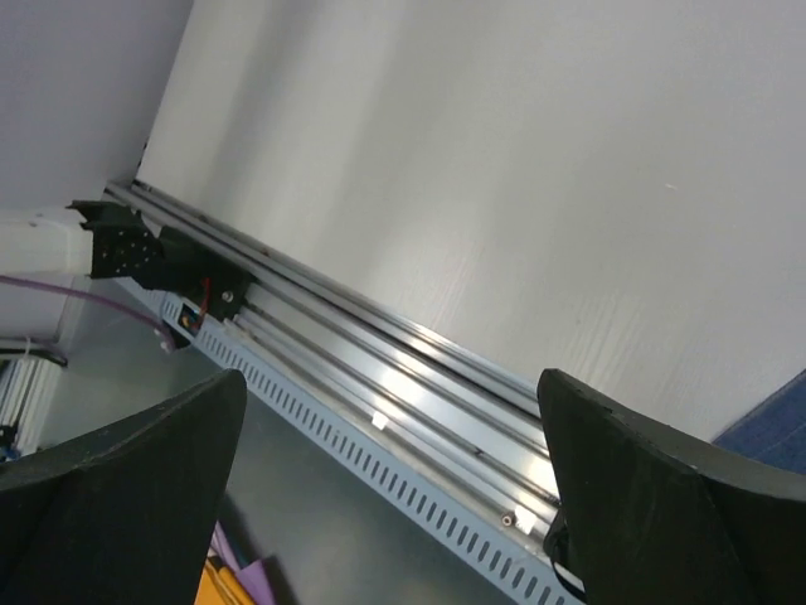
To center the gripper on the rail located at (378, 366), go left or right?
left

